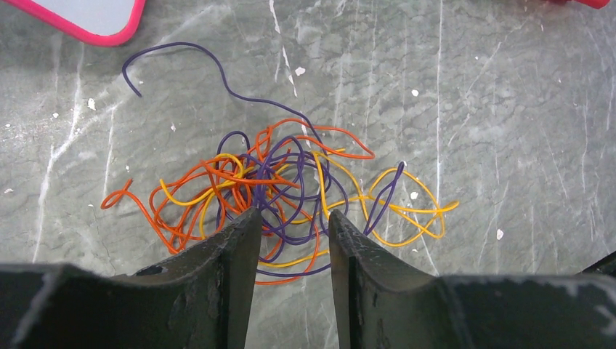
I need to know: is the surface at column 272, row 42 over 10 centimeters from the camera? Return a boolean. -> True
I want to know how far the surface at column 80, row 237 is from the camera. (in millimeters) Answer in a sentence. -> The surface at column 80, row 237 sits 182 millimeters from the camera.
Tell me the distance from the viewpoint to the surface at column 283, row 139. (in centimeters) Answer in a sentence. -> In camera coordinates, the surface at column 283, row 139 has a depth of 23.1 centimeters.
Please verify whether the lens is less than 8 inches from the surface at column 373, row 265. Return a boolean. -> True
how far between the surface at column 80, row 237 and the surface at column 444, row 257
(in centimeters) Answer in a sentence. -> The segment joining the surface at column 80, row 237 and the surface at column 444, row 257 has a length of 27.3 centimeters.
